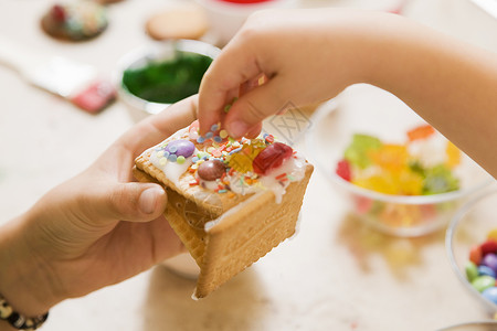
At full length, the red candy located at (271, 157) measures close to 0.9 in.
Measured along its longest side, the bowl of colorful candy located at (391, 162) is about 4.7 in.
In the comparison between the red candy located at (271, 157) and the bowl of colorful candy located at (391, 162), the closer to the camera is the red candy.
